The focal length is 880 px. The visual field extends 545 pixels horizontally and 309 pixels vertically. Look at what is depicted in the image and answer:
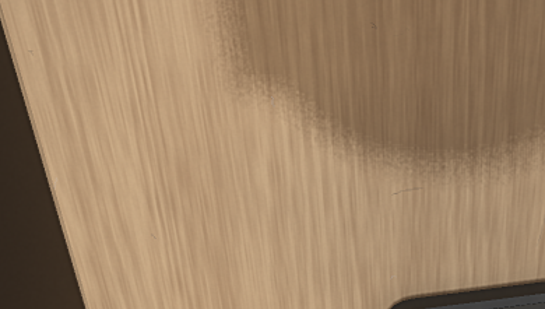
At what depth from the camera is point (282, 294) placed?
10.41 inches

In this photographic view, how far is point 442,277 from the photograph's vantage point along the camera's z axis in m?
0.256

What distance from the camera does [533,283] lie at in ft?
0.829

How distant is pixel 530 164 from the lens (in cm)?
23.2

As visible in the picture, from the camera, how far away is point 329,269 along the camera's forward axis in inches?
10.14

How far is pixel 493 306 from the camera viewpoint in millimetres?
251
